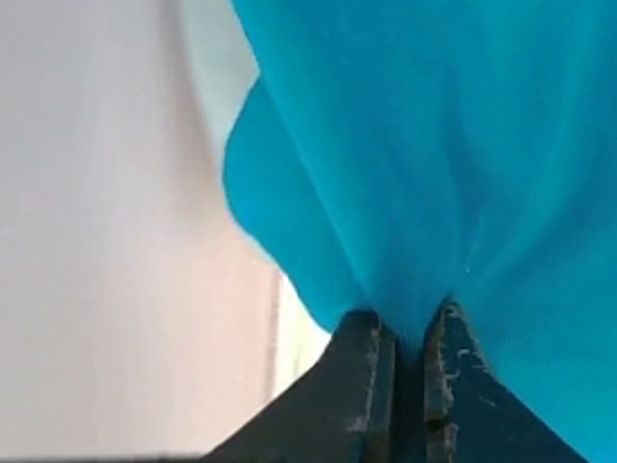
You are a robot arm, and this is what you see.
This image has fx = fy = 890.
Measured from the camera, is the surface at (60, 382) farther than the surface at (599, 287)? -> yes
Could you tell me how far apart the surface at (541, 35) and the surface at (119, 366) really are? A rough figure will do. -> 8 inches or so.
Find the distance between the surface at (119, 366) and the camera. A rough figure will do. -> Close to 12 inches.
